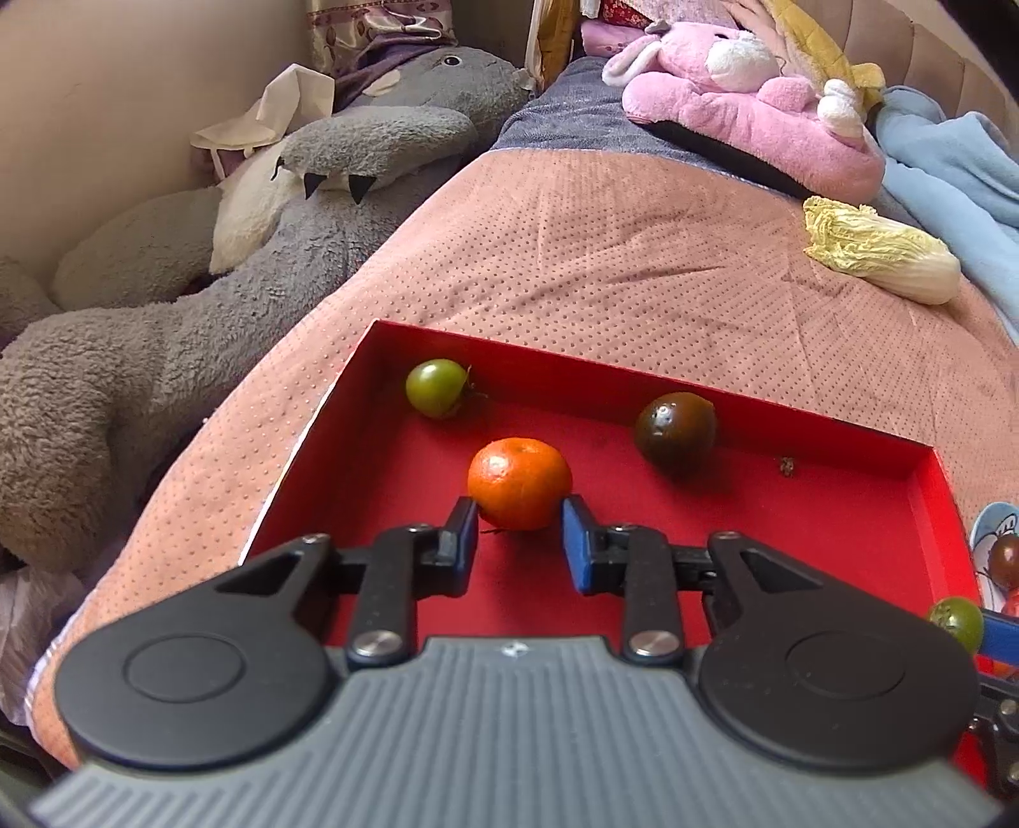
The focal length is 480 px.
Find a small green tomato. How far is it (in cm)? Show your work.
Location: (437, 383)
Opposite edges: (424, 415), (444, 358)
Size in the image = √((444 - 424)² + (415 - 358)²) = 60 px
Actual size ≈ 2.6 cm
Distance = focal length · actual size / size in the image = 480 · 2.6 / 60 = 20.8 cm
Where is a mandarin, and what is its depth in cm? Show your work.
Location: (518, 478)
Opposite edges: (467, 483), (572, 483)
Size in the image = 572 - 467 = 105 px
Actual size ≈ 3.5 cm
Distance = focal length · actual size / size in the image = 480 · 3.5 / 105 = 16.0 cm
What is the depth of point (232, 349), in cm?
53.2
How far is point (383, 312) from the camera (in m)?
0.26
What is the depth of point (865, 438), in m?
0.21
